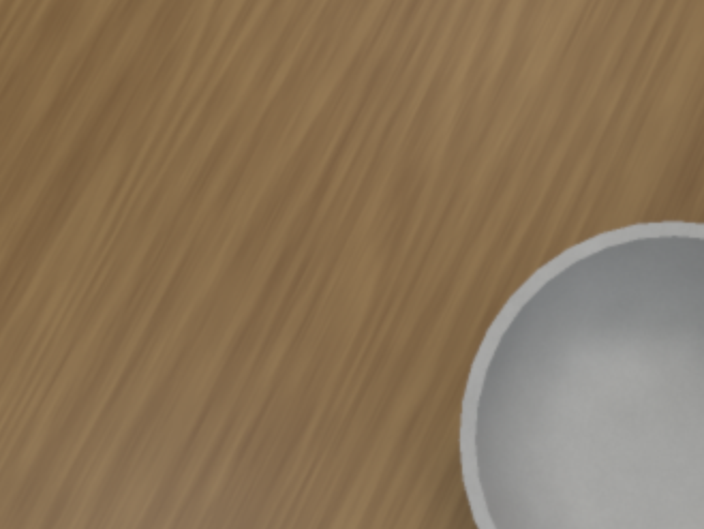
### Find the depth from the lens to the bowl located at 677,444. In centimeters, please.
About 18.9cm

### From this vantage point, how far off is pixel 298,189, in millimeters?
About 213mm

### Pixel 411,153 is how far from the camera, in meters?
About 0.213m

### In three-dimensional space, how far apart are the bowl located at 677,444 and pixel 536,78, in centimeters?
About 9.1cm

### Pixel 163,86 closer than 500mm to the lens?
Yes

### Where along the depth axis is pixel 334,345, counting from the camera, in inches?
About 8.1in

